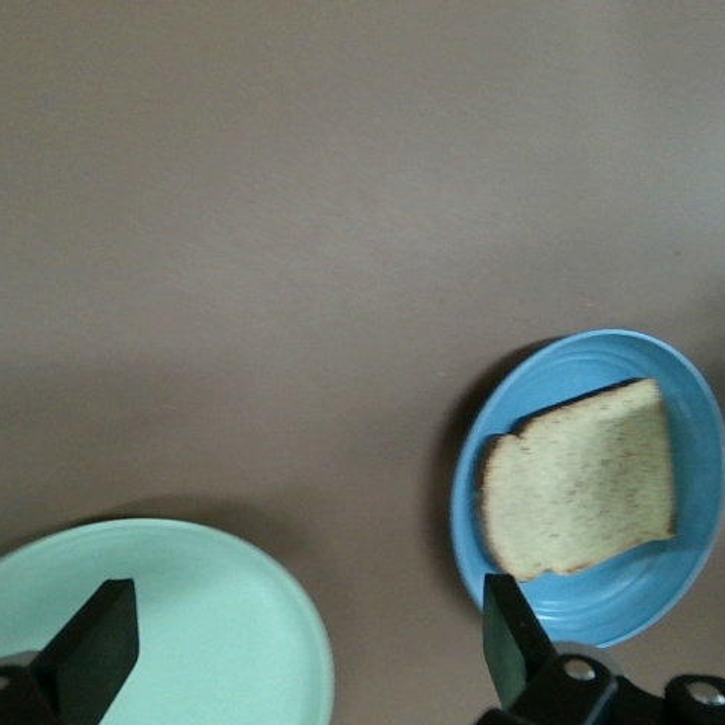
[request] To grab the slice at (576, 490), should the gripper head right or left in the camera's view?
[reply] right
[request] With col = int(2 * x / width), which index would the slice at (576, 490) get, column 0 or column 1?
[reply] column 1
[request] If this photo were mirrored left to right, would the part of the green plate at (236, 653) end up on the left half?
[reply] no
